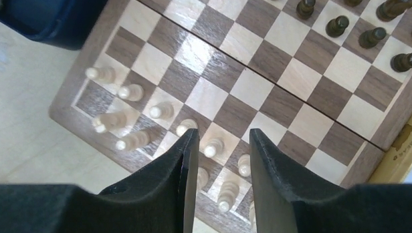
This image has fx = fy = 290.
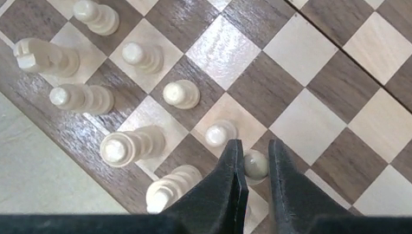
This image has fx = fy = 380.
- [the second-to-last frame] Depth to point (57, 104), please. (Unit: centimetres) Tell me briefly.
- I'd estimate 29.4 centimetres.
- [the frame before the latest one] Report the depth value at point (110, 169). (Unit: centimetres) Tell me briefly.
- Depth: 31.5 centimetres.
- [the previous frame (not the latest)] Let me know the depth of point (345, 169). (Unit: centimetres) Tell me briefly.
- It's 24.8 centimetres away.
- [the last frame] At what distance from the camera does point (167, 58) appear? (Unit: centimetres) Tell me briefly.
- About 21.0 centimetres.
